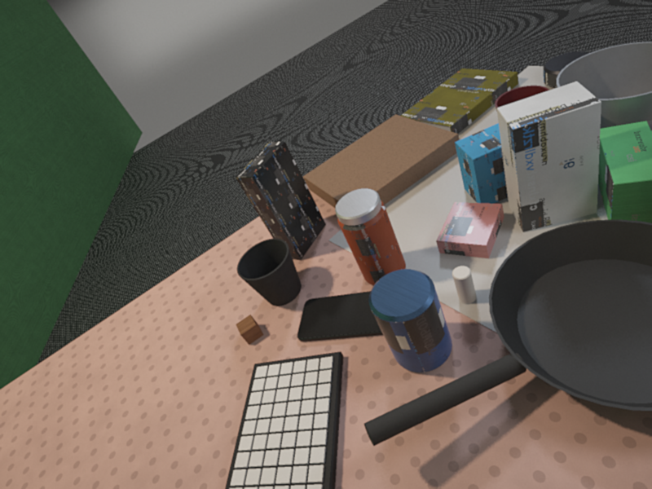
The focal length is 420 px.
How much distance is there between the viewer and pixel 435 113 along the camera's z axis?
2.892 ft

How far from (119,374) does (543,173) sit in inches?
27.97

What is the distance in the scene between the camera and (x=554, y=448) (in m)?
0.40

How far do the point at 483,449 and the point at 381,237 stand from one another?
0.27 m

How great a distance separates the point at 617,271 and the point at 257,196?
19.36 inches

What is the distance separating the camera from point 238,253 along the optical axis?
0.83 meters

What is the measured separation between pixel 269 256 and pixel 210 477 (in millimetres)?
325

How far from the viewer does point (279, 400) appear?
532 mm

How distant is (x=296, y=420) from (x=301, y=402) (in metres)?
0.03

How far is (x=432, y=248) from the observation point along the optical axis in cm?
64.5

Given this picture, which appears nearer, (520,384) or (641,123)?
(520,384)

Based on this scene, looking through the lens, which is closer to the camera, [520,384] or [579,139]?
[520,384]

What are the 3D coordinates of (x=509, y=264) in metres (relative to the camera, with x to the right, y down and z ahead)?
(0.226, 0.025, 0.522)

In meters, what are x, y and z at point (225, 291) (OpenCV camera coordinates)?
(-0.180, 0.084, 0.760)

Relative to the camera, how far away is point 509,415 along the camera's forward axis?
43.7cm

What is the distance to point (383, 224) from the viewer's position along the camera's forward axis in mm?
559

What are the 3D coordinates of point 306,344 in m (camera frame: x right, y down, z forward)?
(-0.028, 0.142, 0.604)

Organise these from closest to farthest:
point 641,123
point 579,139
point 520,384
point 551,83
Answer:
point 520,384 → point 579,139 → point 641,123 → point 551,83

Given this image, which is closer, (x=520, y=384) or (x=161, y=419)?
(x=520, y=384)

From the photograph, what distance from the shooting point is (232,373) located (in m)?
0.61

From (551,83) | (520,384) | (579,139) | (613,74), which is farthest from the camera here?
(551,83)

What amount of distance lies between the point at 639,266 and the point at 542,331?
0.14 m

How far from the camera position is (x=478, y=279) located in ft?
1.88
